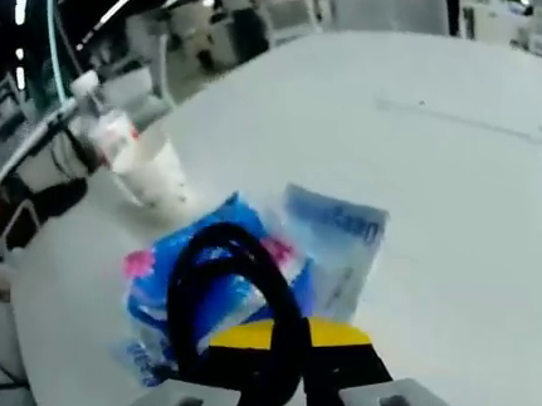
Determine whether the spot at 282,29 is positioned farther from the camera than the spot at 167,8. Reply YES or NO. -> NO
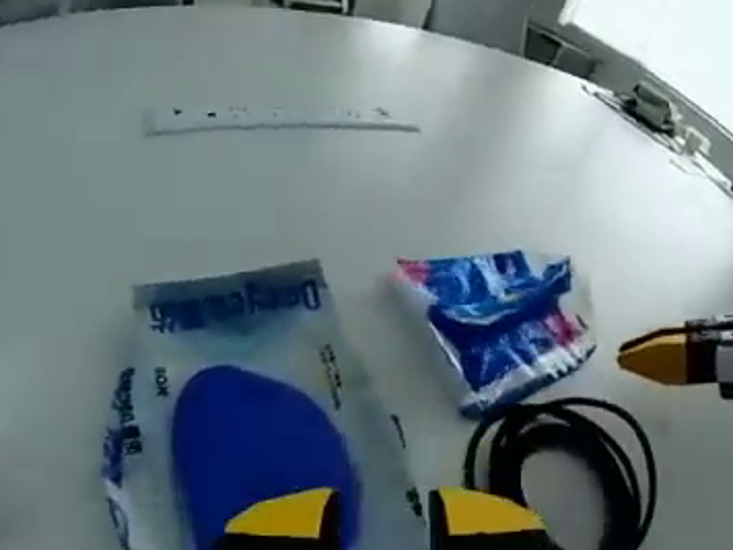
Determine whether the spot at 313,85 is positioned farther from the camera than the blue packet at 501,320. Reply YES or NO. -> YES
